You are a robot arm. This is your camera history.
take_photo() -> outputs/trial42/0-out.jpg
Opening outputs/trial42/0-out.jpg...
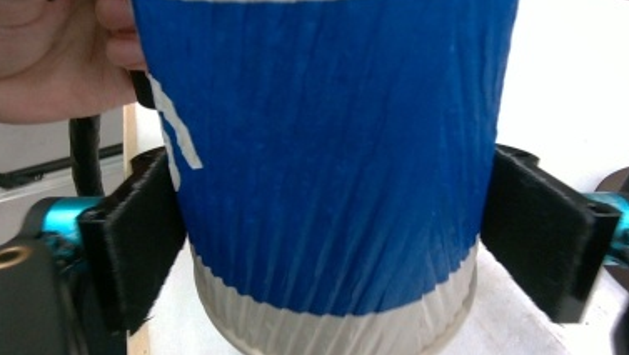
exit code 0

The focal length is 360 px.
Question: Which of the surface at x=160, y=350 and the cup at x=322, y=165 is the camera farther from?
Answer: The surface at x=160, y=350.

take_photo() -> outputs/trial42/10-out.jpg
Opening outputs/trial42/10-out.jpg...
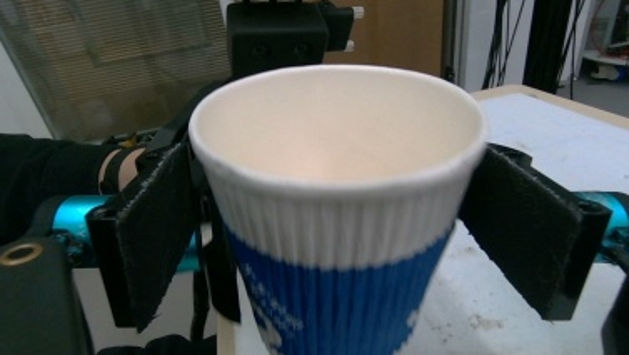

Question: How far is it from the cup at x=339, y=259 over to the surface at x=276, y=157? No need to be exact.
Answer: 0.04m.

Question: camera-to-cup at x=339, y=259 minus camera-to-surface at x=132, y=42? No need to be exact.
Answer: -1.95m.

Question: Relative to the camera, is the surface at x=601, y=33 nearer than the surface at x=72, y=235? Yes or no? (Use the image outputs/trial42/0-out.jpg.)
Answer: No.

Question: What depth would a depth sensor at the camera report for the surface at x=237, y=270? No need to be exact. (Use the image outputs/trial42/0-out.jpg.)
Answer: 0.07m.

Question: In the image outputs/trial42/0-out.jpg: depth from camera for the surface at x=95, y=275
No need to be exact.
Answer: 0.07m.

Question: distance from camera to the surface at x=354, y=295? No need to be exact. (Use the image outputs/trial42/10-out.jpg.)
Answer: 0.07m.

